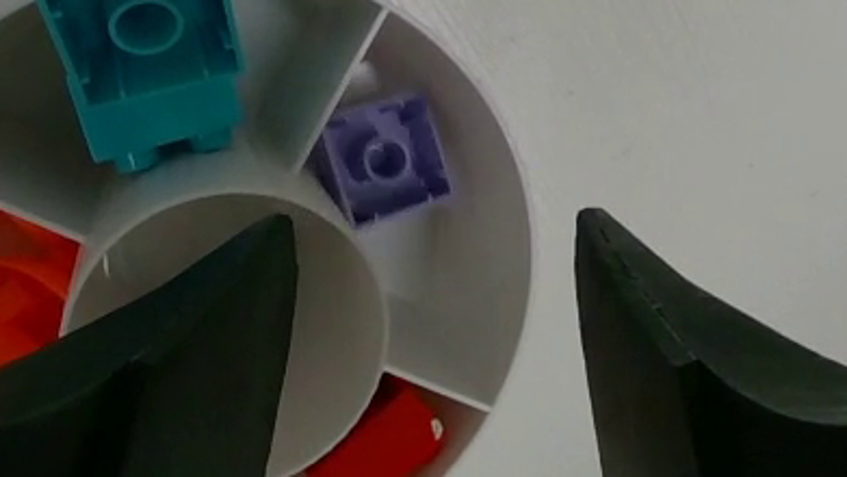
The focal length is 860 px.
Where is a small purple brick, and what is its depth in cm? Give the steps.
Position in the image: (378, 159)
Endpoints: (361, 105), (396, 212)
Span in the image = sqrt((396 - 361)^2 + (212 - 105)^2) = 113 px
Actual span: about 2.6 cm
Depth = focal length * actual span / span in the image = 860 * 2.6 / 113 = 19.8 cm
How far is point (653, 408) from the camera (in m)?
0.091
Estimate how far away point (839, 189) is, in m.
0.364
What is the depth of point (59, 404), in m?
0.071
